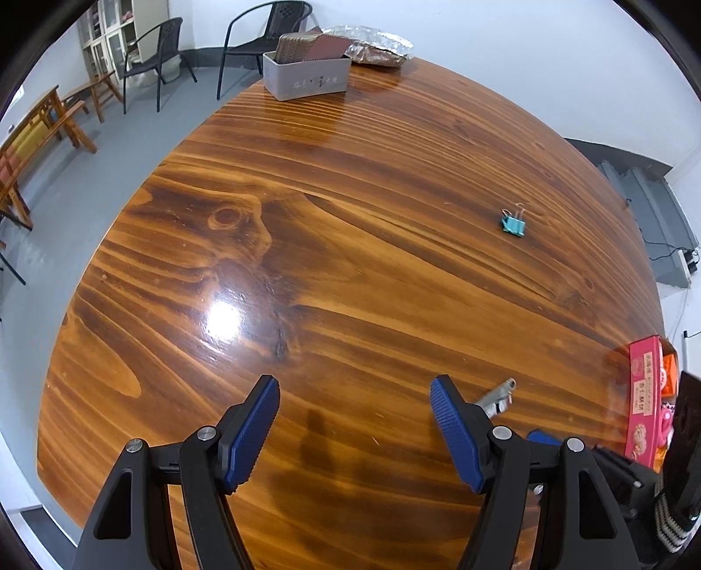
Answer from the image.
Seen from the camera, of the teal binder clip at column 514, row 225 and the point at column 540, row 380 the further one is the teal binder clip at column 514, row 225.
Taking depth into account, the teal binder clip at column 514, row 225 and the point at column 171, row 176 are 36.5 centimetres apart.
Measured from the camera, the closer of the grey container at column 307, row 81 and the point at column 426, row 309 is the point at column 426, row 309.
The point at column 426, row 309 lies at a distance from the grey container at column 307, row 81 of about 32.3 centimetres.
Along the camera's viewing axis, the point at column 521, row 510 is 4.2 centimetres out.
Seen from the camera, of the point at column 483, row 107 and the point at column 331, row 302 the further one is the point at column 483, row 107.
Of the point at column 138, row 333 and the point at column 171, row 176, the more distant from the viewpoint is the point at column 171, row 176.
